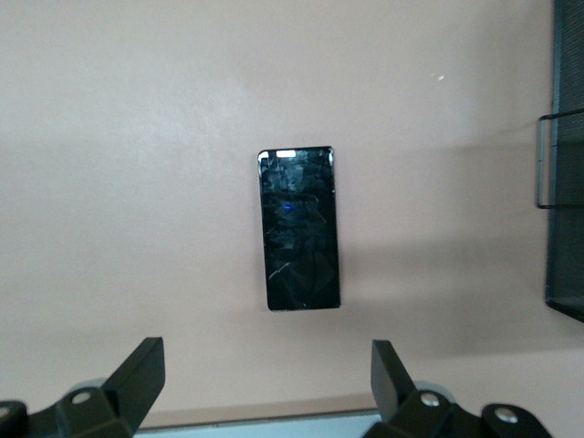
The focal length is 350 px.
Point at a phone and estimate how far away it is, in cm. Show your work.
Location: (297, 177)
Edge pixels: (295, 148), (303, 309)
Span in the image = √((303 - 295)² + (309 - 148)²) = 161 px
Actual span ≈ 15.6 cm
Depth = focal length · actual span / span in the image = 350 · 15.6 / 161 = 33.9 cm
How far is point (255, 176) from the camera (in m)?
0.344
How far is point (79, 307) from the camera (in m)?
0.347
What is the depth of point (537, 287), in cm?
36.0
